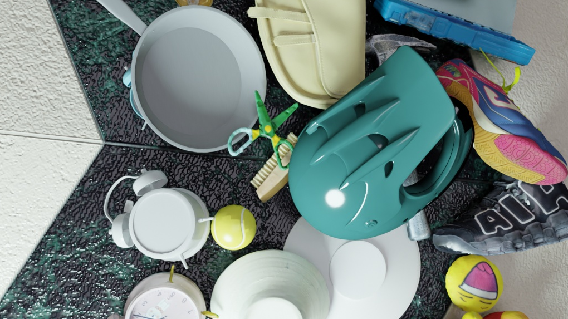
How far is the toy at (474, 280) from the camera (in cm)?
81.9
